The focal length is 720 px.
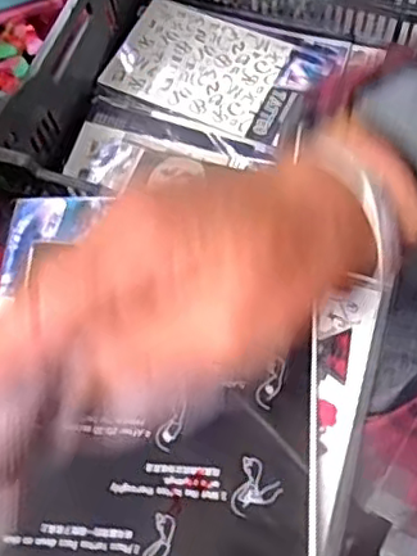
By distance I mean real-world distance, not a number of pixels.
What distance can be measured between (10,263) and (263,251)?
0.24 m

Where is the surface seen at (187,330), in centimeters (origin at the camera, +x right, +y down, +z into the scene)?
(-0.6, 1.5, 21.9)

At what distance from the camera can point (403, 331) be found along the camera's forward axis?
0.39m

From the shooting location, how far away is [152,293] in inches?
8.45

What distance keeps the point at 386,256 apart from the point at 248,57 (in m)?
0.77

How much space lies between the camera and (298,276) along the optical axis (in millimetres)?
218

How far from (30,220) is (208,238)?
0.24 m

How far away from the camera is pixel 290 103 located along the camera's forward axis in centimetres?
91.7

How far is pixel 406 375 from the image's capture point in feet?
1.26

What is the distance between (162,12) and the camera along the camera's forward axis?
3.276 feet

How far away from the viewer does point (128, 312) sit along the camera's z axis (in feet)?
0.71

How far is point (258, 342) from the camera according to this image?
221 millimetres

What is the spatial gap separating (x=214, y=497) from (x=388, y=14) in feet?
2.38

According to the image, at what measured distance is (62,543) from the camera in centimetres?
36.0

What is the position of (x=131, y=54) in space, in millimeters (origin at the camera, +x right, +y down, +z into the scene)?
(-105, -308, 972)

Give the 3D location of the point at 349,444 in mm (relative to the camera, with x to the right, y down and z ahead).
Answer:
(71, 82, 371)

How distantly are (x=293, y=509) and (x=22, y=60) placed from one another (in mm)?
694

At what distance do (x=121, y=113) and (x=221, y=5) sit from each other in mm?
225
